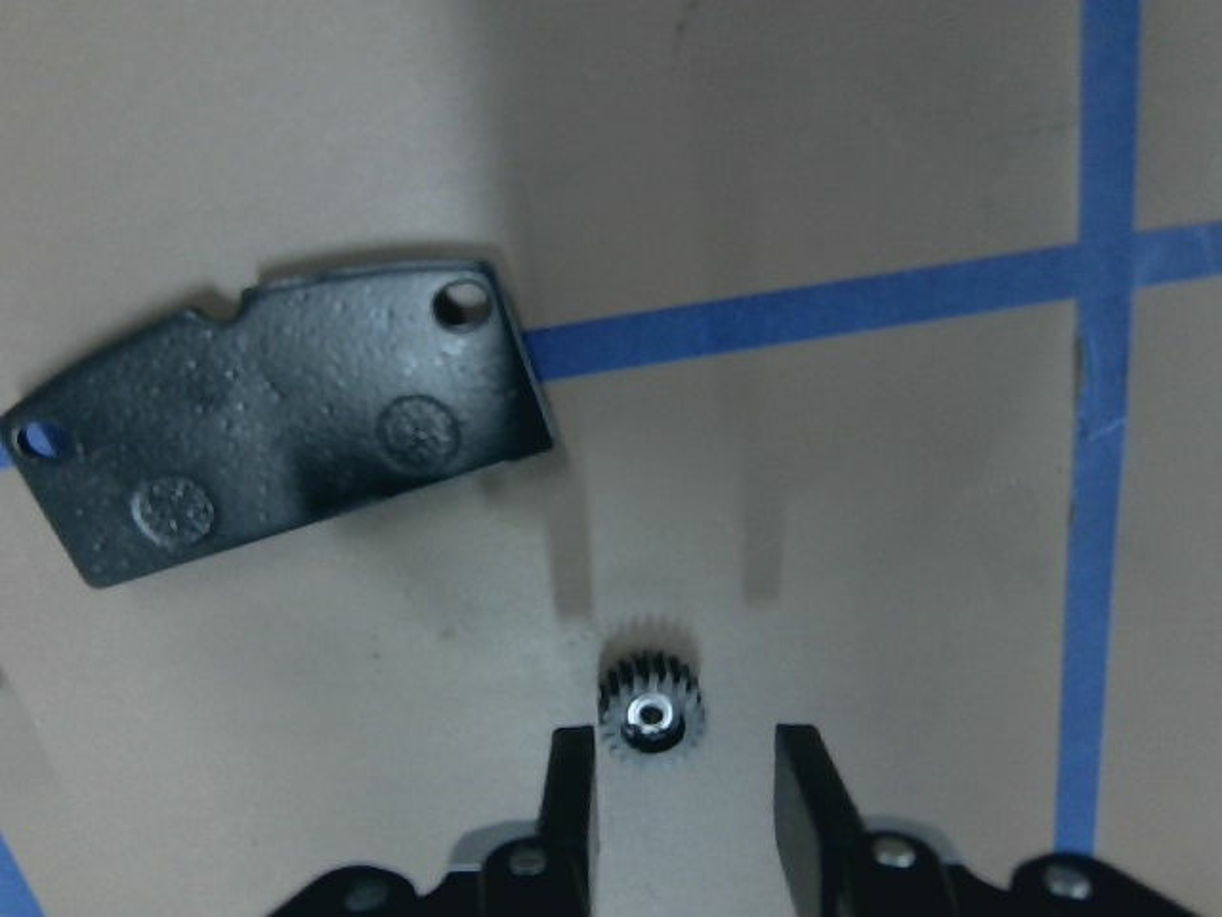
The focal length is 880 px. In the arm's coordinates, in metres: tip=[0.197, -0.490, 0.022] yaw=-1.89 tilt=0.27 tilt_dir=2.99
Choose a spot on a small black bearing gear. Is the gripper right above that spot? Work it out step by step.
Small black bearing gear: pixel (650, 713)
Spot straight below the gripper: (669, 694)
Gap right in the image ≈ -0.004 m
Gap up in the image ≈ -0.006 m
Image right, in the arm's axes = (cos(yaw), sin(yaw)) = (cos(-1.89), sin(-1.89)) = (-0.314, -0.949)
Image up, in the arm's axes = (-sin(yaw), cos(yaw)) = (0.949, -0.314)
Move = gap right × image right + gap up × image up = -0.004 × (-0.314, -0.949) + (-0.006) × (0.949, -0.314) = (-0.004, 0.006) m
New position = tip + move = (0.197, -0.490) + (-0.004, 0.006) = (0.193, -0.484) m
Length of the move = √((-0.004)² + 0.006²) = 0.007 m
Lined up (within 0.02 m)? 0.007 < 0.02, so yes
